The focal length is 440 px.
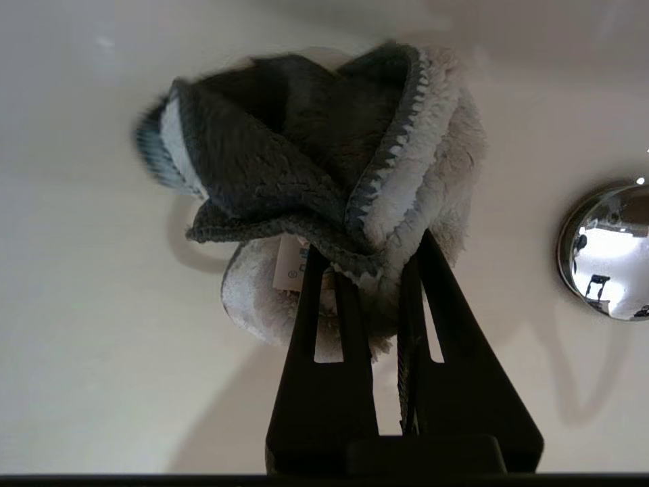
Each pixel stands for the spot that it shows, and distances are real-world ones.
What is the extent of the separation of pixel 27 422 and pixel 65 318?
2.27 inches

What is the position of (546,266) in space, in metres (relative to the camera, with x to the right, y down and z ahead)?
(0.110, 0.011, 0.216)

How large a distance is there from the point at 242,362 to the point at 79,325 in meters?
0.080

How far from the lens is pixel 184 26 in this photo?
188mm

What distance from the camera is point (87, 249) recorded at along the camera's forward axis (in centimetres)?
20.8

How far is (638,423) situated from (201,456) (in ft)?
0.754

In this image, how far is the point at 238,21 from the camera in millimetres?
191

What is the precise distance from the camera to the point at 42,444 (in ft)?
0.720

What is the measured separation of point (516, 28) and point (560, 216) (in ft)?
0.290

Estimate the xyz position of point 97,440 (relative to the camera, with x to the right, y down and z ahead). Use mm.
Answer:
(-115, 100, 221)

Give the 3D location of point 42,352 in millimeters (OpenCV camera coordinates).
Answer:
(-135, 53, 212)

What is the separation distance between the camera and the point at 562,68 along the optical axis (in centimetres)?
19.7

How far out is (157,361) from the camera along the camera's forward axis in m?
0.220

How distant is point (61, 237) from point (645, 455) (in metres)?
0.315

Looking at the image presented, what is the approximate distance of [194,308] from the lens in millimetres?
218

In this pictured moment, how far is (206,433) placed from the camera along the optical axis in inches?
8.94

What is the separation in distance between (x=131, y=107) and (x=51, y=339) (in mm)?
117

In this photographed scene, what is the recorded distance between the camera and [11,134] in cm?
19.0
